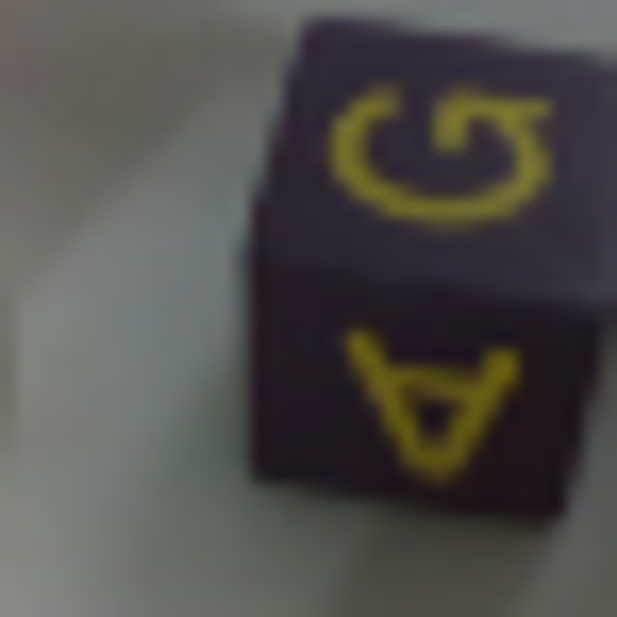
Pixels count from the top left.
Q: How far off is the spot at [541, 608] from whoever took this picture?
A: About 0.174 metres from the camera.
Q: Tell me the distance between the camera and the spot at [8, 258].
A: 0.203 metres.
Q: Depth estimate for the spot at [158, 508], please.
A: Maybe 0.182 metres.
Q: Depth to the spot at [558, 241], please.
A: The camera is 0.157 metres from the spot at [558, 241].
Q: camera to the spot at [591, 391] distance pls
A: Its depth is about 0.163 metres.
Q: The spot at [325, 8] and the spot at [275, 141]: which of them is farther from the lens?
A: The spot at [325, 8] is further away.
